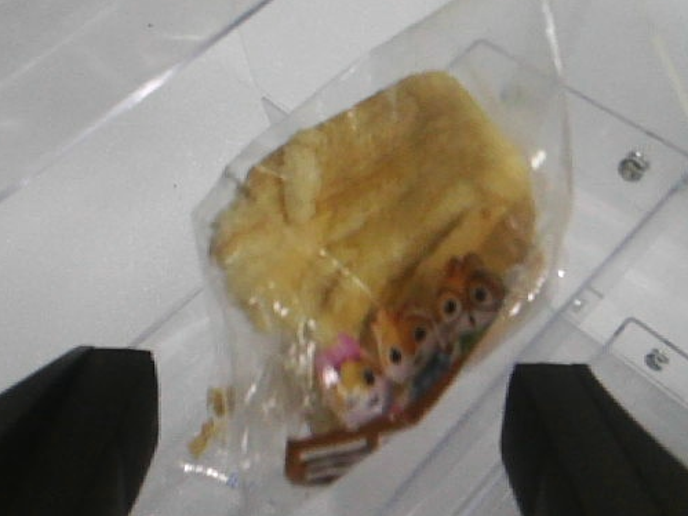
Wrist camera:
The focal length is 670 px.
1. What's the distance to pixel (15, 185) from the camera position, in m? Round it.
roughly 0.38 m
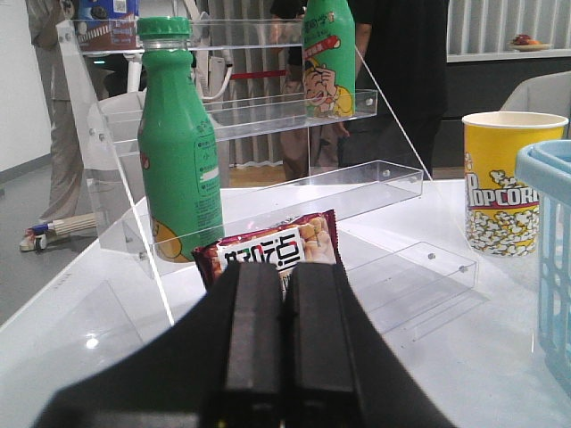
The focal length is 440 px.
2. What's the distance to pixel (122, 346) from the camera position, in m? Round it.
roughly 0.44 m
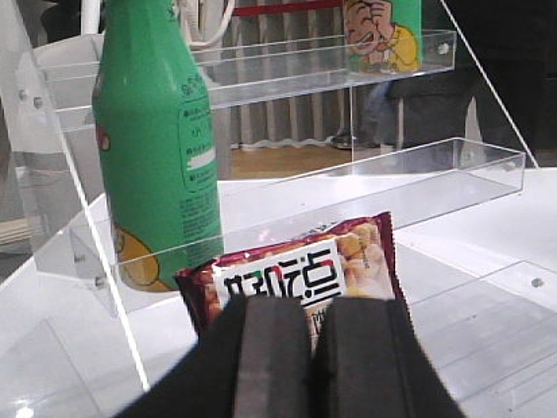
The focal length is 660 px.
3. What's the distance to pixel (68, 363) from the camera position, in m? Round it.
roughly 0.52 m
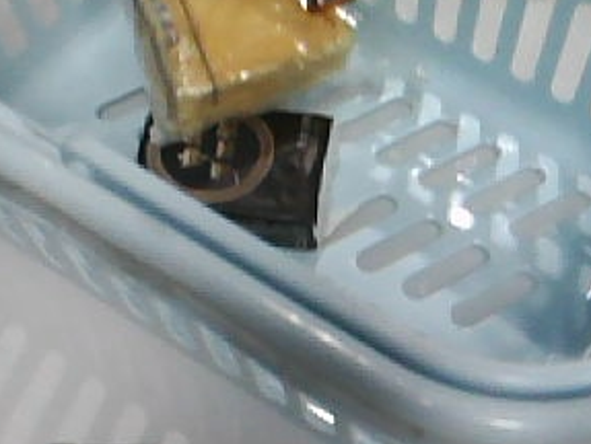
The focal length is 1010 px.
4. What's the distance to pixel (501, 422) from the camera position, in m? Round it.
roughly 0.18 m
